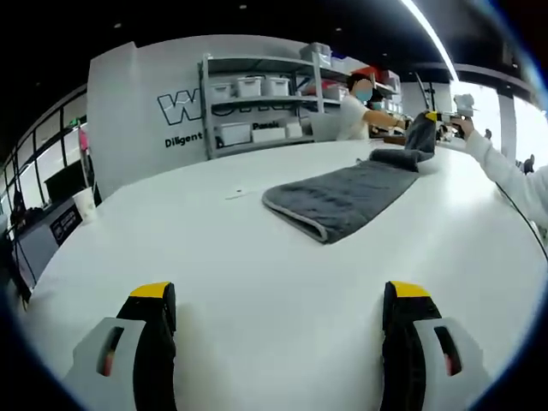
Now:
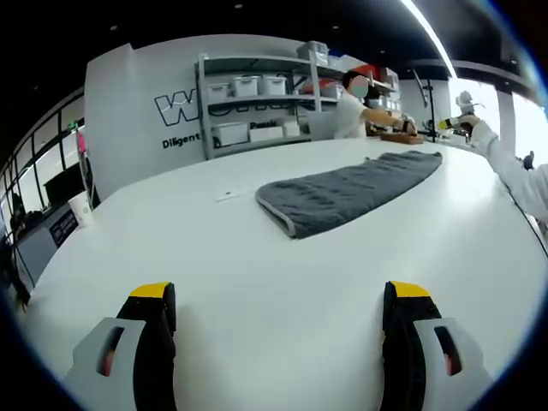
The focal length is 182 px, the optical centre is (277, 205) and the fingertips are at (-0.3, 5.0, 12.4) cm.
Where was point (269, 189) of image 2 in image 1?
[280, 192]
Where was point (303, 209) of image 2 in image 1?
[325, 212]
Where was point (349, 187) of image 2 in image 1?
[358, 188]
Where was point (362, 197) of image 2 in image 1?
[377, 198]
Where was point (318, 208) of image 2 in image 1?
[340, 210]
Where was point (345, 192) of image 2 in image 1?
[356, 193]
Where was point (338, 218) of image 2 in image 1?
[361, 219]
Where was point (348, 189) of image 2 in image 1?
[357, 190]
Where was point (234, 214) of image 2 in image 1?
[239, 214]
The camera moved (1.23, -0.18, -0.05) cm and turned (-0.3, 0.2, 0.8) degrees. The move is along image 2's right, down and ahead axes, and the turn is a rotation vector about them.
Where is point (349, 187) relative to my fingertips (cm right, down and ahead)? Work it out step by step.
Same point in image 1: (358, 188)
Lens distortion: small
With the camera's turn undone = (358, 188) rotated by (0.3, -0.2, -0.8) degrees = (357, 186)
Parallax in x = 357 − 349 = 8 px, too small to triangulate
Depth ≈ 27.7 cm
Right of the camera ≈ 11.7 cm
Down from the camera ≈ -2.8 cm
Offset = (right, down, depth) − fingertips = (11.7, -2.8, 27.7) − (-0.3, 5.0, 12.4) = (12.0, -7.8, 15.3) cm
Is that point where the fingertips would close? no
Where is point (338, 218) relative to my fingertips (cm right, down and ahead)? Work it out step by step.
Same point in image 1: (361, 219)
Lens distortion: too large to triangulate
Depth ≈ 19.9 cm
Right of the camera ≈ 7.0 cm
Down from the camera ≈ 1.5 cm
Offset = (right, down, depth) − fingertips = (7.0, 1.5, 19.9) − (-0.3, 5.0, 12.4) = (7.3, -3.5, 7.5) cm
Is that point where the fingertips would close? no
